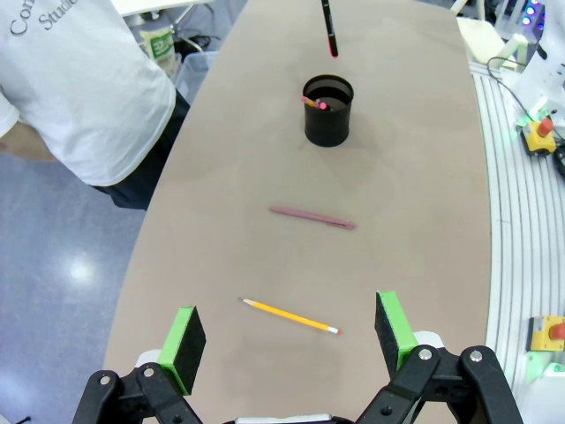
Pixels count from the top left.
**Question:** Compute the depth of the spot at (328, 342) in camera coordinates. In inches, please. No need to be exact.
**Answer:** Approximately 17 inches.

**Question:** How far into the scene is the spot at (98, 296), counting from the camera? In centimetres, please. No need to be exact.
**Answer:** It's about 147 centimetres away.

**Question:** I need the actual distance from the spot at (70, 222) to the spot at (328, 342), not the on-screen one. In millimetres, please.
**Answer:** Estimated: 1846 millimetres.

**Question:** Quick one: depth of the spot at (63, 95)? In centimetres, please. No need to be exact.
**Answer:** Close to 49 centimetres.

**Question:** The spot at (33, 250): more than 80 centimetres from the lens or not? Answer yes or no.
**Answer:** Yes

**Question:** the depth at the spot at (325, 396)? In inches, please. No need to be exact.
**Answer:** 16 inches, roughly.

